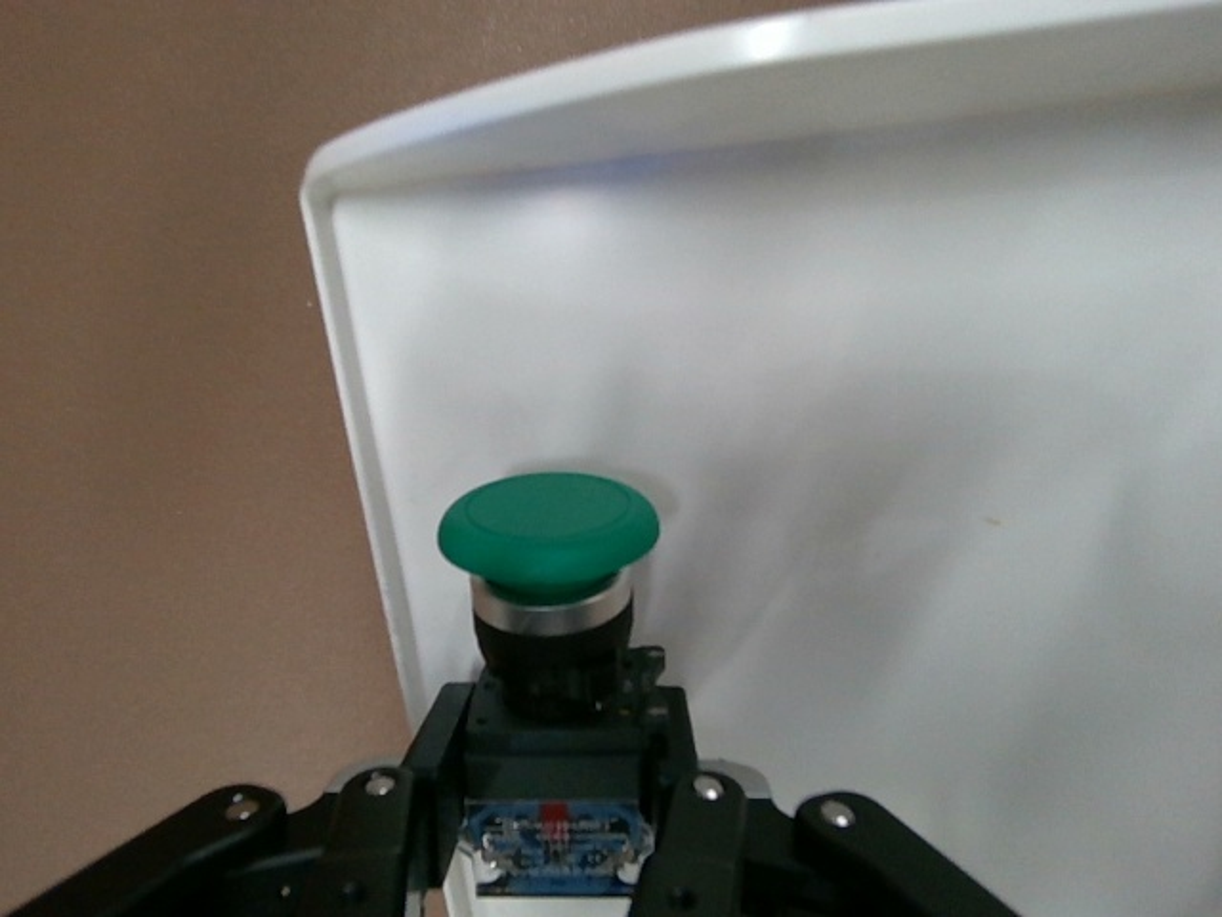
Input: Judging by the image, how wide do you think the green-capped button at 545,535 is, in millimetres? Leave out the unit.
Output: 41
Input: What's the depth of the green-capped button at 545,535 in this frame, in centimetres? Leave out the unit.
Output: 13.4
